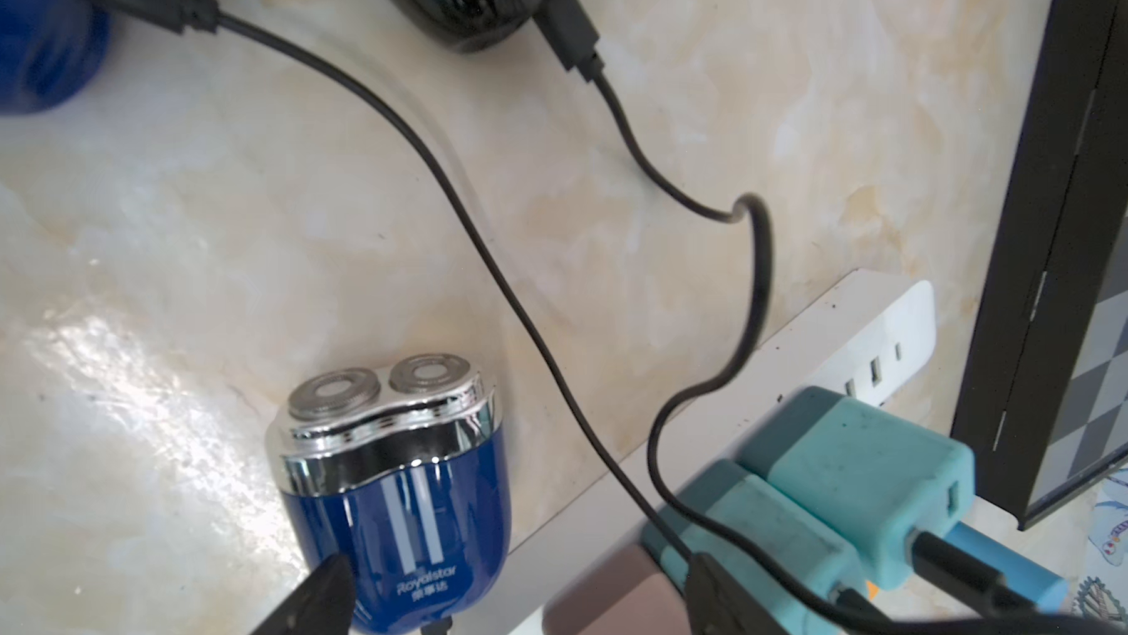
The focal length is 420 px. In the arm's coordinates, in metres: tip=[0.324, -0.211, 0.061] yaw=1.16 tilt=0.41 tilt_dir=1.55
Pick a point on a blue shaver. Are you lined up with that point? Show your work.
Blue shaver: at (386, 452)
Going straight down, the gripper lands at: (496, 525)
Gap right in the picture ≈ -0.025 m
Gap up in the picture ≈ 0.026 m
Picture right, in the arm's axes = (cos(yaw), sin(yaw)) = (cos(1.16), sin(1.16)) = (0.399, 0.917)
Picture up, in the arm's axes = (-sin(yaw), cos(yaw)) = (-0.917, 0.399)
Move = gap right × picture right + gap up × picture up = -0.025 × (0.399, 0.917) + 0.026 × (-0.917, 0.399) = (-0.034, -0.013) m
Target = tip + move = (0.324, -0.211) + (-0.034, -0.013) = (0.290, -0.224) m
Distance to move = √((-0.034)² + (-0.013)²) = 0.036 m
Lined up (within 0.02 m)? 0.036 ≥ 0.02, so no
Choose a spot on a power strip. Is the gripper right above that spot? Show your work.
Power strip: at (858, 343)
Going straight down, the gripper lands at: (496, 525)
Gap right in the picture ≈ 0.143 m
Gap up in the picture ≈ 0.028 m
Picture right, in the arm's axes = (cos(yaw), sin(yaw)) = (cos(1.16), sin(1.16)) = (0.399, 0.917)
Picture up, in the arm's axes = (-sin(yaw), cos(yaw)) = (-0.917, 0.399)
Move = gap right × picture right + gap up × picture up = 0.143 × (0.399, 0.917) + 0.028 × (-0.917, 0.399) = (0.031, 0.142) m
Target = tip + move = (0.324, -0.211) + (0.031, 0.142) = (0.355, -0.069) m
Distance to move = √(0.031² + 0.142²) = 0.145 m
Lined up (within 0.02 m)? 0.145 ≥ 0.02, so no
